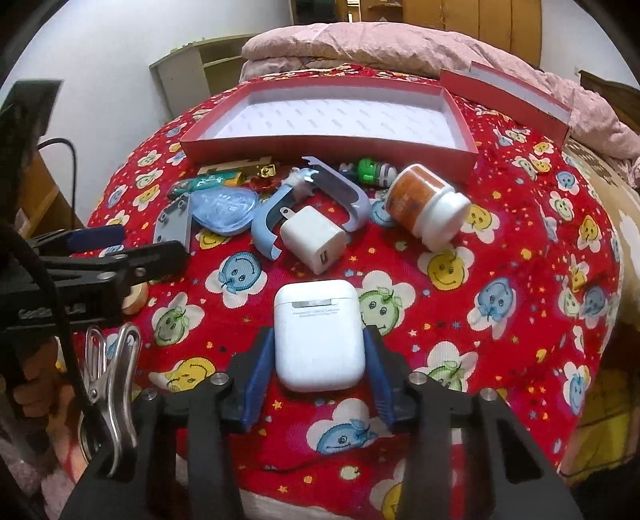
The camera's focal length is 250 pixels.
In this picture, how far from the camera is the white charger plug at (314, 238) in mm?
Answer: About 130 millimetres from the camera.
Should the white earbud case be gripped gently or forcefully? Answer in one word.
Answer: Gently
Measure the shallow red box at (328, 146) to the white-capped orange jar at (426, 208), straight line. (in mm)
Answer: roughly 93 millimetres
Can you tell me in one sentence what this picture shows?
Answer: A gripper with blue-tipped jaws is around a white earbud case on a red, cartoon-patterned cloth, with a shallow red box, a bottle and other small items nearby.
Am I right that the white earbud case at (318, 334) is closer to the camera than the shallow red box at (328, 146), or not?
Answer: Yes.
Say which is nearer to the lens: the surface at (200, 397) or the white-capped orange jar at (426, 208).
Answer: The surface at (200, 397) is in front.
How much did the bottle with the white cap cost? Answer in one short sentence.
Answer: I can't tell its price from the photo.
